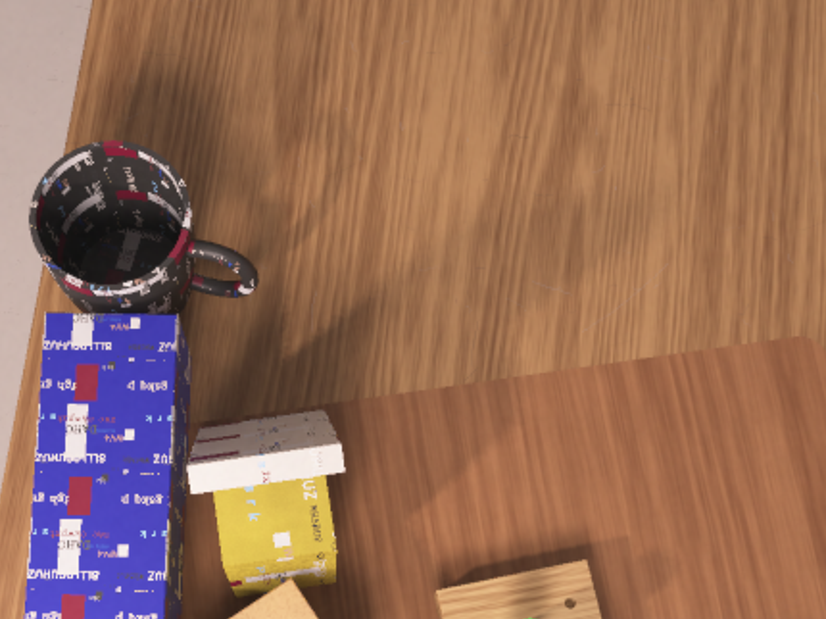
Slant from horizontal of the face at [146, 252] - 0 degrees
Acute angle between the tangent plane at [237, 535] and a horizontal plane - 0 degrees
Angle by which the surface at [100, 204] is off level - 84 degrees
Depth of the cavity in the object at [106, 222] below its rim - 9.6 cm
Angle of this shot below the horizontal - 70 degrees
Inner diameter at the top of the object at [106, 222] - 8.0 cm
